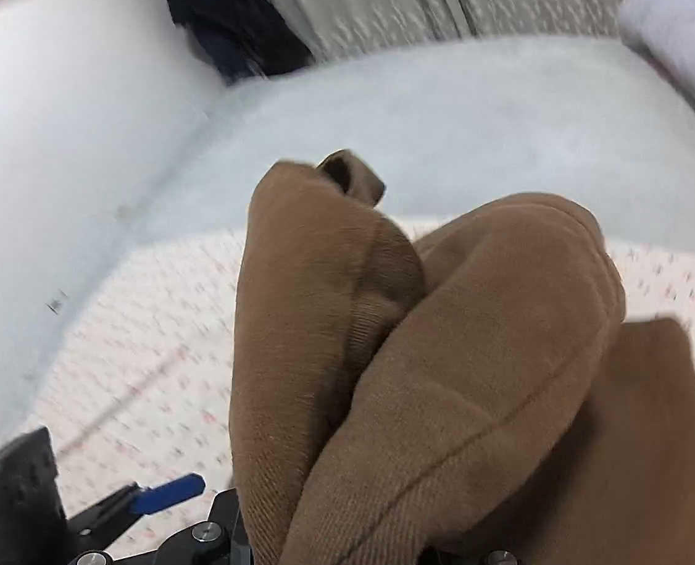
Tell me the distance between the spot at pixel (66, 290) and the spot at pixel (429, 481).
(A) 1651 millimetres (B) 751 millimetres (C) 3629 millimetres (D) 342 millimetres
(A)
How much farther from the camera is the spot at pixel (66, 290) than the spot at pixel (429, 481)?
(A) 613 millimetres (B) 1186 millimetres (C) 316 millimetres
(B)
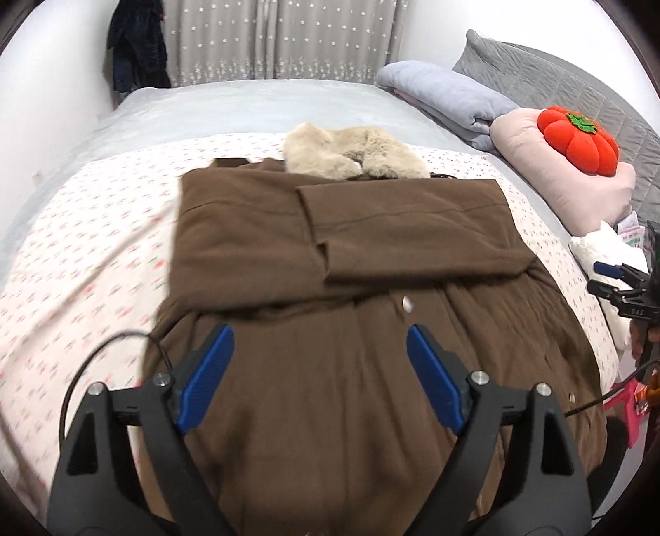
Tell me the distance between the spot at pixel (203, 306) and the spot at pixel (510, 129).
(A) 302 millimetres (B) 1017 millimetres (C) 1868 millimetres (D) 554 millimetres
(B)
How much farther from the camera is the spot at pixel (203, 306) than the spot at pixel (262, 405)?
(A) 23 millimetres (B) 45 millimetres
(B)
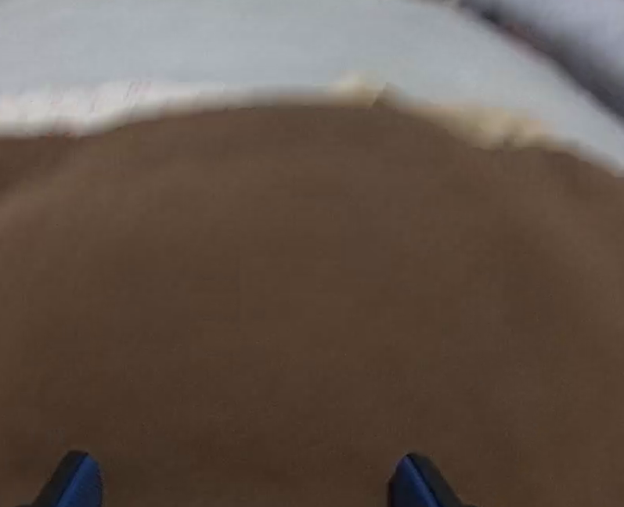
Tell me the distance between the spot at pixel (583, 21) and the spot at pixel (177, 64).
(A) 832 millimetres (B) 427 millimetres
(A)
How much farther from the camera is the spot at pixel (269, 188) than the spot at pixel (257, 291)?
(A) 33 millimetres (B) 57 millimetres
(A)
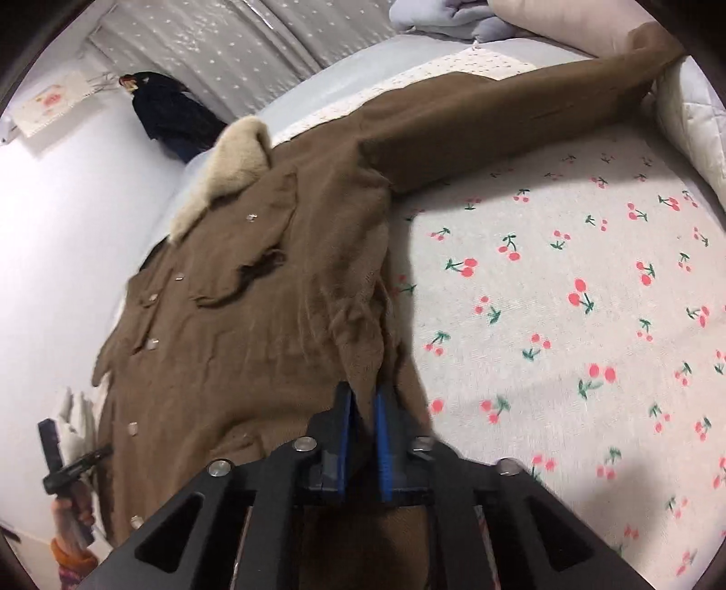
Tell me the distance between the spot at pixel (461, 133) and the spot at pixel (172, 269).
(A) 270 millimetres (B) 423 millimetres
(B)
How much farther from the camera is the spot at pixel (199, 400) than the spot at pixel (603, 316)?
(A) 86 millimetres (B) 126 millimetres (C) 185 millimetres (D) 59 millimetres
(A)
